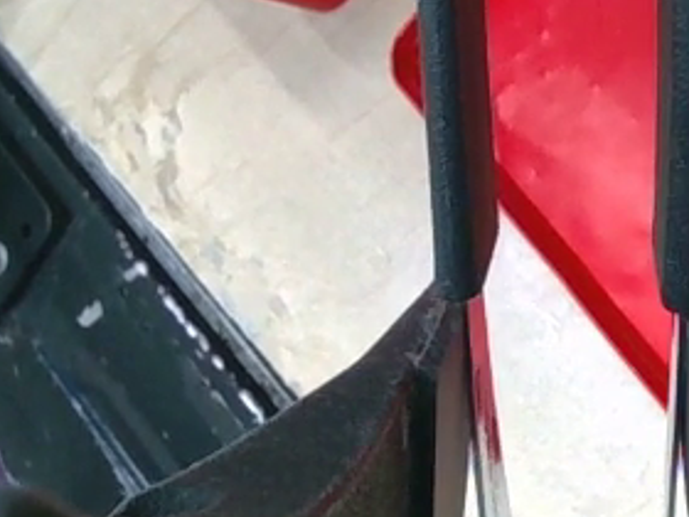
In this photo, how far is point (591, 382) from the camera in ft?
1.080

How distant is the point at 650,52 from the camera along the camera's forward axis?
31.1 centimetres

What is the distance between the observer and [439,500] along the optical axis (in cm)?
10.0

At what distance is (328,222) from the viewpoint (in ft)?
1.276

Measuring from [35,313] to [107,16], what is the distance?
12.4cm

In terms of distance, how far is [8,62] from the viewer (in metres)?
0.491

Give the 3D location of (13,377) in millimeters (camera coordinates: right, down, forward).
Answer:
(-130, 47, 478)

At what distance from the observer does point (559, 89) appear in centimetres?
33.1

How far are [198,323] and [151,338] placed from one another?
0.92 inches

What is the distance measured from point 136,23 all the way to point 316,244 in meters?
0.124

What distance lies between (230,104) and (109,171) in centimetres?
6.7

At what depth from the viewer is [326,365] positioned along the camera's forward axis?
0.391 m

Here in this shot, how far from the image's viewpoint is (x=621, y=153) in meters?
0.319

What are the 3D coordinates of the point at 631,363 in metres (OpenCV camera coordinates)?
(0.085, 0.032, 0.312)

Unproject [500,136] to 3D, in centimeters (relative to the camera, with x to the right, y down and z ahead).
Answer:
(5.1, -3.9, 34.4)

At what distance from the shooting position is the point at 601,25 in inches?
12.64
